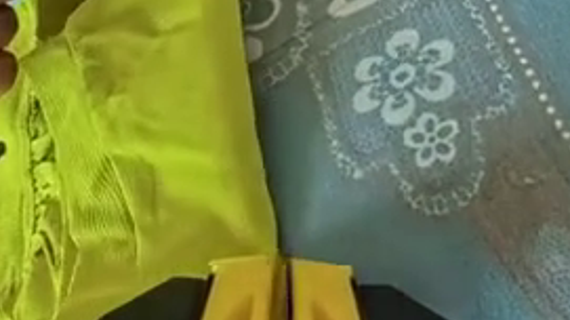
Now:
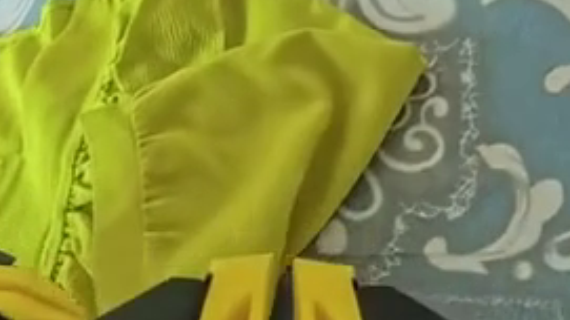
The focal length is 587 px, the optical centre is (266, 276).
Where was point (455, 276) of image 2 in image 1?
[361, 12]
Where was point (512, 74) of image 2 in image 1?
out of view
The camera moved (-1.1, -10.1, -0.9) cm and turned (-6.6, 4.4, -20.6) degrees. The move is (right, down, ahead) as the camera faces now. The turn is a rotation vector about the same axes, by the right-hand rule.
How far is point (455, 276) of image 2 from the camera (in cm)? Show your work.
Same point in image 1: (361, 12)
Lens distortion: too large to triangulate
Estimated depth: about 19.8 cm
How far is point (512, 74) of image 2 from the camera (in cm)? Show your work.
Same point in image 1: out of view, so can't triangulate
Estimated depth: about 20.9 cm
